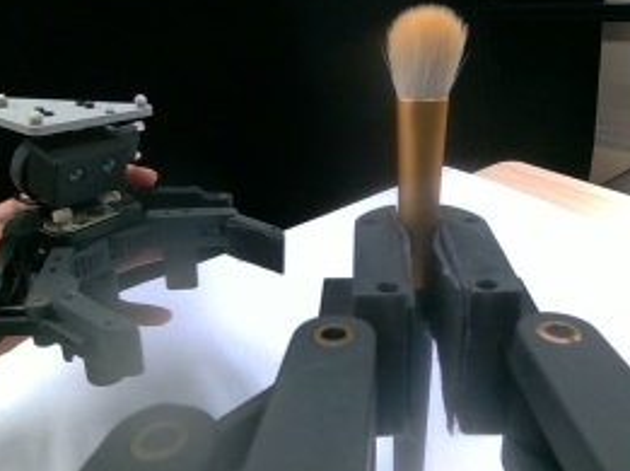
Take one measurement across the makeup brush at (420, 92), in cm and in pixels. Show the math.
Physical size ≈ 3.9 cm
Endpoints: (405, 231), (430, 5)
Size in the image = √((430 − 405)² + (231 − 5)²) = 227 px
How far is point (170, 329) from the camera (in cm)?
43.2
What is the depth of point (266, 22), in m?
1.202
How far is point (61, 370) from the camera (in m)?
0.406
